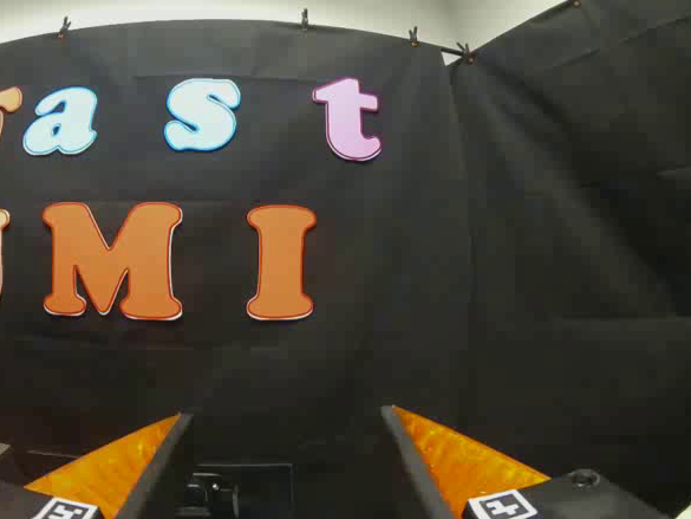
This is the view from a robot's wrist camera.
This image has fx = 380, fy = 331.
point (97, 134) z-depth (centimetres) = 82.5
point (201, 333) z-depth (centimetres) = 89.0
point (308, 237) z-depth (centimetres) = 99.3
